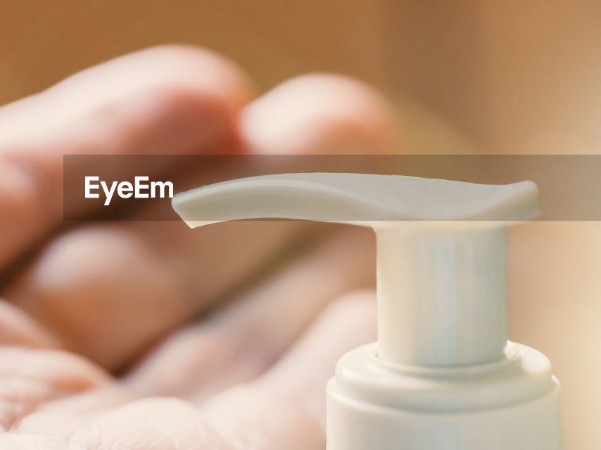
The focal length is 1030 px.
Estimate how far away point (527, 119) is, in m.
0.180
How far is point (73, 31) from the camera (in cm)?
18.7
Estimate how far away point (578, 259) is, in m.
0.180
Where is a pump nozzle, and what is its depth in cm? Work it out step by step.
Location: (408, 249)
Edge pixels: (184, 192), (503, 292)
Size in the image = √((503 − 184)² + (292 − 192)²) = 334 px
Actual size ≈ 4.1 cm
Depth = focal length × actual size / size in the image = 1030 × 4.1 / 334 = 12.6 cm
